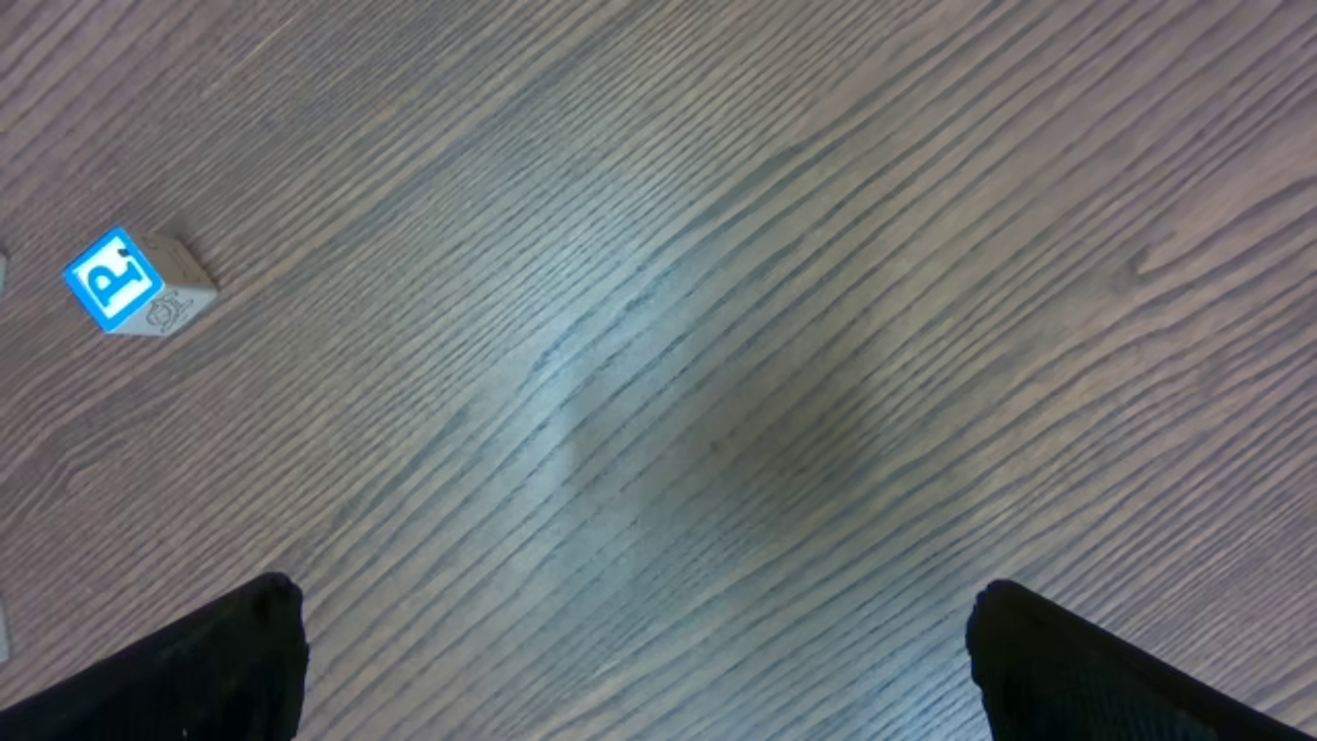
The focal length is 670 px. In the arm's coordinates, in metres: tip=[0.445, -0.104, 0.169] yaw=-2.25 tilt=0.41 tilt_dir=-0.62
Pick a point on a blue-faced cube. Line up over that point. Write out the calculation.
Blue-faced cube: pixel (138, 285)
Where the gripper would land: (666, 446)
Gap right in the image: about -0.199 m
Gap up in the image: about 0.062 m
Image right, in the arm's axes = (cos(yaw), sin(yaw)) = (cos(-2.25), sin(-2.25)) = (-0.628, -0.778)
Image up, in the arm's axes = (-sin(yaw), cos(yaw)) = (0.778, -0.628)
Move = gap right * image right + gap up * image up = -0.199 * (-0.628, -0.778) + 0.062 * (0.778, -0.628) = (0.173, 0.116) m
Goal = tip + move = (0.445, -0.104) + (0.173, 0.116) = (0.618, 0.012) m
Distance to move = sqrt(0.173^2 + 0.116^2) = 0.208 m
Lined up already (within 0.02 m)? 0.208 >= 0.02, so no
